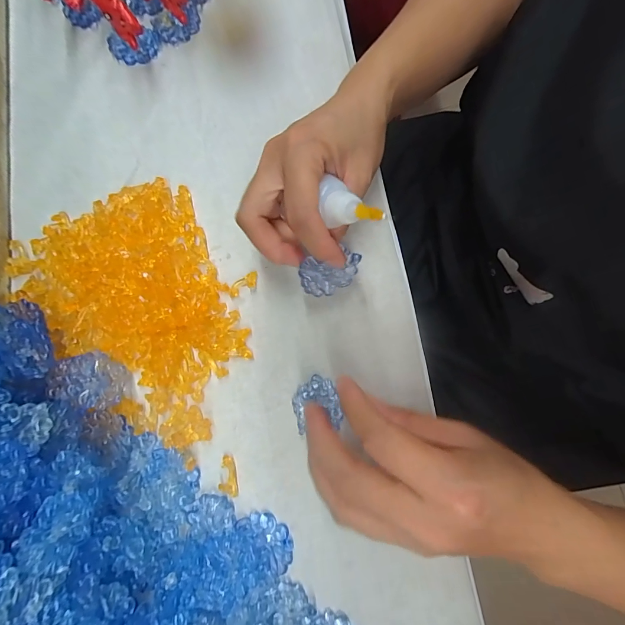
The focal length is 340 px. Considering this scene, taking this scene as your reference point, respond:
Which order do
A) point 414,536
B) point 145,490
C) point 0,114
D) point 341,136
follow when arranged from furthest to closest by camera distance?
point 0,114
point 145,490
point 341,136
point 414,536

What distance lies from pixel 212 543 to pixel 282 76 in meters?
0.321

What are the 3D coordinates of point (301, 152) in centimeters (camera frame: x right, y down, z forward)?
(-0.5, -8.0, 16.8)

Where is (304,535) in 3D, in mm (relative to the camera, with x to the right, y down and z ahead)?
(-5, 136, 207)

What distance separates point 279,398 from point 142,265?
4.91 inches

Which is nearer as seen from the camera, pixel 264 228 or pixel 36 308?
pixel 264 228

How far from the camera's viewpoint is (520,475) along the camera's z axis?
0.153 metres

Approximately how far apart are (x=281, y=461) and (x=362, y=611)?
0.098 metres

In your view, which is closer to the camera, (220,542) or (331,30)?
(220,542)

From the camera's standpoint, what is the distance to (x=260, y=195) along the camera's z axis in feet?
0.602

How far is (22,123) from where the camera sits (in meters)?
0.254

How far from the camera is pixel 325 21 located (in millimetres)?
266

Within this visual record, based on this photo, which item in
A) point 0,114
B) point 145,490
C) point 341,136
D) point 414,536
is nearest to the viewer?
point 414,536

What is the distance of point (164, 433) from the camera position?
0.699 ft

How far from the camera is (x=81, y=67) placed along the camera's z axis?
0.859 feet

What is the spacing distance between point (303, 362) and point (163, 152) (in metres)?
0.185

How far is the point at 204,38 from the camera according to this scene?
264 mm

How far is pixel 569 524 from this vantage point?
0.153 m

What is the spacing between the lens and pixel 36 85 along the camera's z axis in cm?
26.2

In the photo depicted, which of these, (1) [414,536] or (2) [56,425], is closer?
(1) [414,536]

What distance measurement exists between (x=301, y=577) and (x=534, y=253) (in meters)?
0.234

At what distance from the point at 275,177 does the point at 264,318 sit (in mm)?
90

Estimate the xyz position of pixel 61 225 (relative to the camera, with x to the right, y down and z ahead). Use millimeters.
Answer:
(-174, -60, 234)
